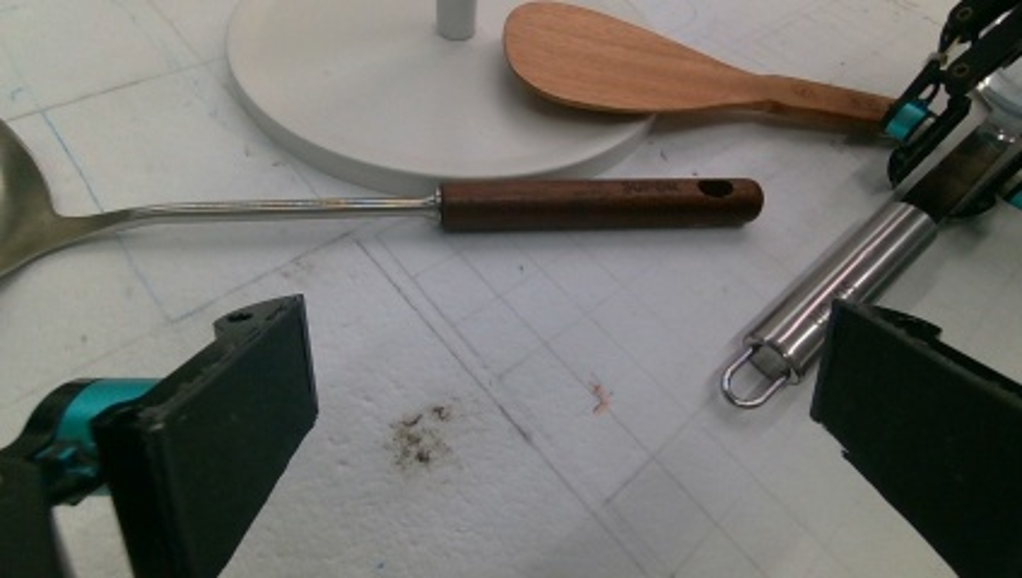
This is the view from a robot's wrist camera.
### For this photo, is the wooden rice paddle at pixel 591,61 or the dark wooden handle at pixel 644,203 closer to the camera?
the dark wooden handle

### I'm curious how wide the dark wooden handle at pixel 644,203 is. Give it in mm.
17 mm

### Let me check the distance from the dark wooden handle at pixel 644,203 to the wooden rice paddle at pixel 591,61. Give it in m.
0.080 m

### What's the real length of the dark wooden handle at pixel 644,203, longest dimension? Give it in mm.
124 mm

